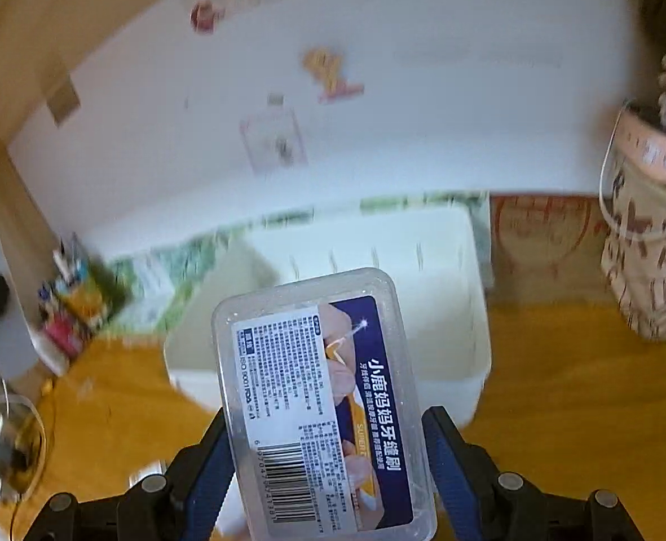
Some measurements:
Depth of the bench at (582, 432) minus depth of the labelled box at (323, 415)? [mm] Number only. Answer: 133
Depth of pixel (386, 277) minus depth of pixel (392, 486)? [mm] Number only. Answer: 21
Depth of pixel (329, 106) minus depth of pixel (283, 385)? [mm] Number only. Answer: 260
Depth of pixel (109, 489) minus depth of pixel (439, 421)? [mm] Number only. Answer: 202
